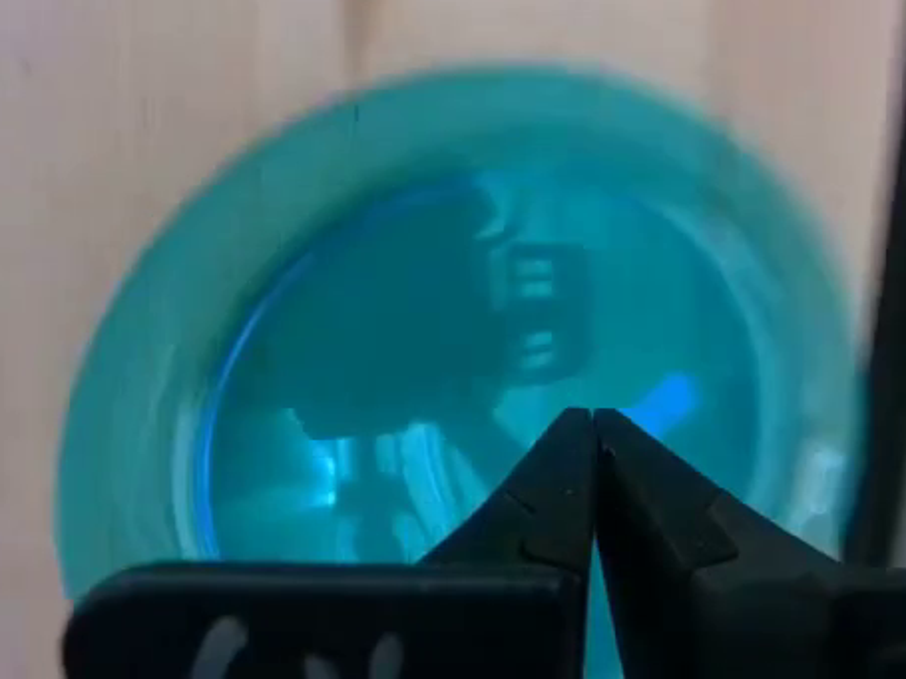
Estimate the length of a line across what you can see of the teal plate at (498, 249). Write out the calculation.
Physical span ≈ 17.4 cm
Edge pixels: (93, 343), (840, 298)
Apparent span = √((840 − 93)² + (343 − 298)²) = 748 px
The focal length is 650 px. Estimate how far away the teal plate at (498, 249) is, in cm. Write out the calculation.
Depth = focal length × physical span / apparent span = 650 × 17.4 / 748 = 15.1 cm
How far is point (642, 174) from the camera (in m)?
0.150
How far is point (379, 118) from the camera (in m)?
0.127
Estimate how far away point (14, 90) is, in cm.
11.0
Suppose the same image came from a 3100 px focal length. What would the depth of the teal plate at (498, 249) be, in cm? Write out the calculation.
Depth = focal length × physical span / apparent span = 3100 × 17.4 / 748 = 72.1 cm
